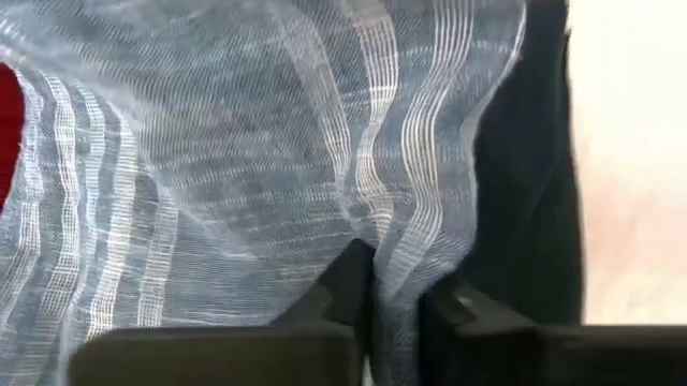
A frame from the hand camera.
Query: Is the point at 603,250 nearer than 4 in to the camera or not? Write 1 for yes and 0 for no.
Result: 0
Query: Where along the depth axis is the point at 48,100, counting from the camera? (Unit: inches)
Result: 5.7 in
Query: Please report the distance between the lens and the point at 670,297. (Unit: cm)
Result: 20.5 cm
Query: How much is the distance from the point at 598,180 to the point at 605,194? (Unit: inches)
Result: 0.4 in
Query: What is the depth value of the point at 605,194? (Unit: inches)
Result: 8.4 in
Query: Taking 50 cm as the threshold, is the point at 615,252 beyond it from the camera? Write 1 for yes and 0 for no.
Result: 0
